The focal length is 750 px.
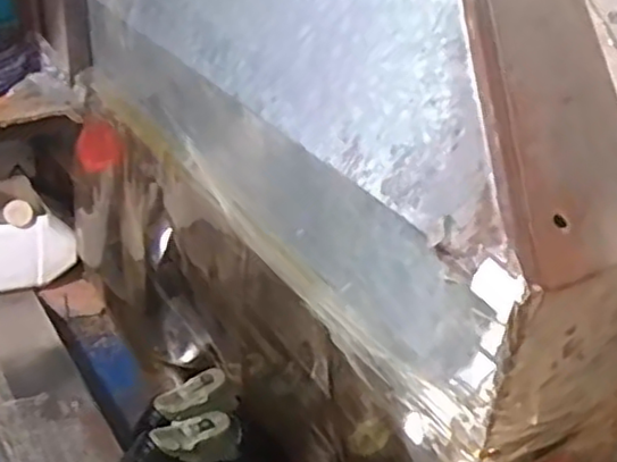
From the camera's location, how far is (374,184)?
54.1 centimetres

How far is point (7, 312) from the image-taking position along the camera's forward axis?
3.495ft

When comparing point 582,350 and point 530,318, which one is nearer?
point 530,318

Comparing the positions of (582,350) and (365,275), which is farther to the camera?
(365,275)

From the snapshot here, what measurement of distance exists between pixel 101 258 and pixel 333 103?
64.0 cm

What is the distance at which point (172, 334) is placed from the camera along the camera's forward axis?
3.371 feet

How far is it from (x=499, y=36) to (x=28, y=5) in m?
0.789

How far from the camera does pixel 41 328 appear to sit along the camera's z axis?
3.615 ft

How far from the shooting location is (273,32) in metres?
0.644

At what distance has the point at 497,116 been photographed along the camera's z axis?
47.2cm

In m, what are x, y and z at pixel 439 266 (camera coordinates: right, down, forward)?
(0.085, 0.023, 0.494)

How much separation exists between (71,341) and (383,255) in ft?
2.307

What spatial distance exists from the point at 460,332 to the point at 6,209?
720 millimetres

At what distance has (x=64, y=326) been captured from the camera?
110.7cm

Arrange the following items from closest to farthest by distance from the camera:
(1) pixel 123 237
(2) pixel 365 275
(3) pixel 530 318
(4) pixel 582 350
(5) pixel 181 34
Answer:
1. (3) pixel 530 318
2. (4) pixel 582 350
3. (2) pixel 365 275
4. (5) pixel 181 34
5. (1) pixel 123 237

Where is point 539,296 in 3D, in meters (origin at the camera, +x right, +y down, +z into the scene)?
(0.137, 0.039, 0.451)

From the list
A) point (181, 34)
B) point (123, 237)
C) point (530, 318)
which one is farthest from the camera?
point (123, 237)

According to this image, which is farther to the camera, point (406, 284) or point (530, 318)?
point (406, 284)

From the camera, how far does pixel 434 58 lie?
0.510 meters

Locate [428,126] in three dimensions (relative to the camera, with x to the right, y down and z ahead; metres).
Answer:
(0.080, -0.070, 0.508)

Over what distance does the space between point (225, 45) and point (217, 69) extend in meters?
0.022

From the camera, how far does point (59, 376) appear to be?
112.1cm

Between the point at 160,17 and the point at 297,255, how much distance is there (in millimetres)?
316
